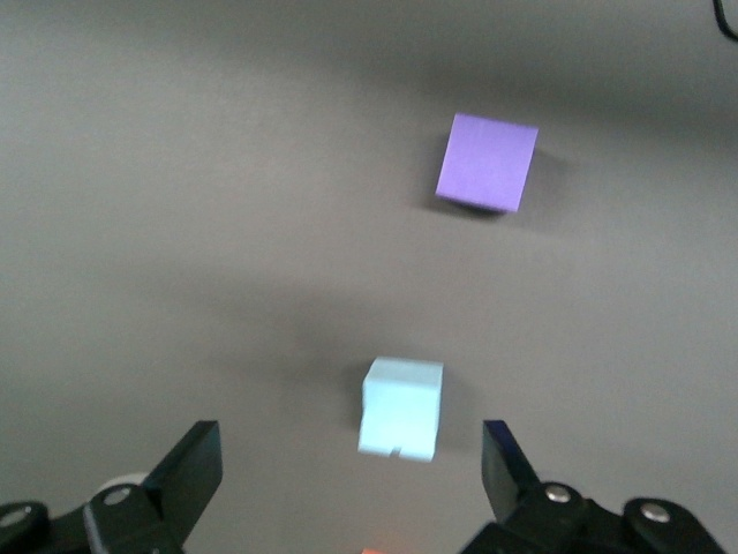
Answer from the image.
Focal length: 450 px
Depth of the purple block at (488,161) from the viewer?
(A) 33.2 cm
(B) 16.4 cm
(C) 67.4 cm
A
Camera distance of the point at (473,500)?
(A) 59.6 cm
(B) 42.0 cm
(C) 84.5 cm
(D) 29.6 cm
B
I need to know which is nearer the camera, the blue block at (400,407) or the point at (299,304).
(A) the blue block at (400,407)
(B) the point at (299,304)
A
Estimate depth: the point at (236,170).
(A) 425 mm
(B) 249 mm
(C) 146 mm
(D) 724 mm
A
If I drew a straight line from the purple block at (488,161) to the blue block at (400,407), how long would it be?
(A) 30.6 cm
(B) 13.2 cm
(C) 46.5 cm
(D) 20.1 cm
D
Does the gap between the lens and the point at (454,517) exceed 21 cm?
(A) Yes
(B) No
A
